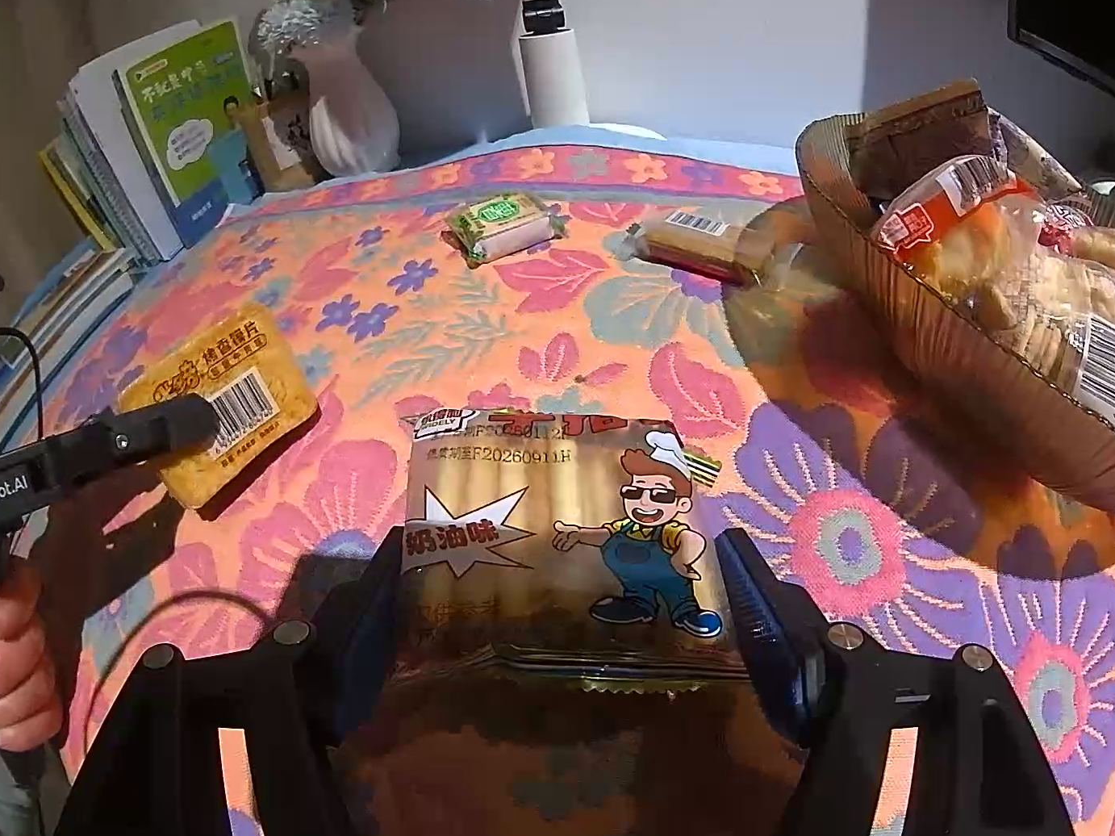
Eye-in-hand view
Of the green wafer pack located at <503, 225> and the white vase, the lower depth value goes to the green wafer pack.
Of the brown ribbed basket and the brown bar pack located at <693, 240>, the lower depth value goes to the brown ribbed basket.
Of the wide biscuit-stick pack located at <556, 512> and the lamp post, the lower depth value goes to the wide biscuit-stick pack.
